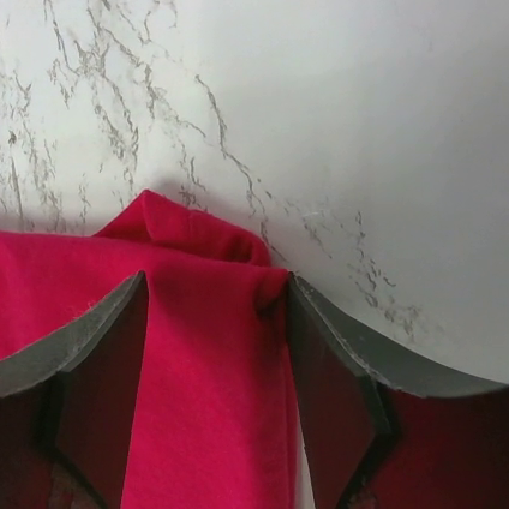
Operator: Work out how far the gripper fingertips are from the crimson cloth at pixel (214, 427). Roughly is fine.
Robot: 5 cm
